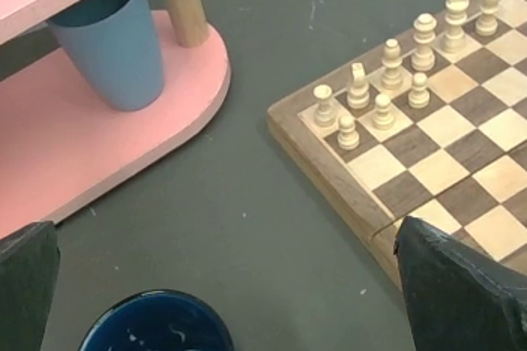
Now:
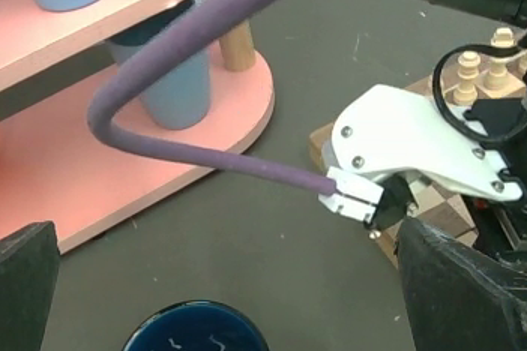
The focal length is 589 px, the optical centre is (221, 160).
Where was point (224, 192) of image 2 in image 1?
[183, 173]
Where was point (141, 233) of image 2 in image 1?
[100, 220]
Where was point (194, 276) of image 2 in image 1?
[156, 262]
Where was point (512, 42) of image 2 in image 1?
[467, 3]
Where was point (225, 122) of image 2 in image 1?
[181, 100]
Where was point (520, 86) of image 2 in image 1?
[477, 47]
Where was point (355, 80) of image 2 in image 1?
[312, 49]
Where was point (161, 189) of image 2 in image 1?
[117, 175]
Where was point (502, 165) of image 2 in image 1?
moved
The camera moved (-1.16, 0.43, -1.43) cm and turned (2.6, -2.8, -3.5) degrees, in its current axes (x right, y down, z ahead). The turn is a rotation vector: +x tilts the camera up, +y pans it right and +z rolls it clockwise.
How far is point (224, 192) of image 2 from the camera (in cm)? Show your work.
Same point in image 1: (183, 173)
Lens distortion: small
With the camera's turn undone = (183, 173) rotated by (-2.6, 2.8, 3.5) degrees = (210, 198)
Disparity in x = 210 − 224 = -14 px
Pixels from centre = 210 − 221 = -11 px
Depth = (focal length × move right − pixels from centre × move ahead) / disparity = (589 × (-1.16) − (-11) × (-1.43)) / (-14) = (-683.24 − 15.73) / (-14) = -698.97 / (-14) = 49.9 cm
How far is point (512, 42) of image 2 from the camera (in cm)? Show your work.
Same point in image 1: (467, 3)
Lens distortion: small
With the camera's turn undone = (467, 3) rotated by (-2.6, 2.8, 3.5) degrees = (507, 44)
Disparity in x = 507 − 512 = -5 px, too small to triangulate
Depth ≈ 44.5 cm
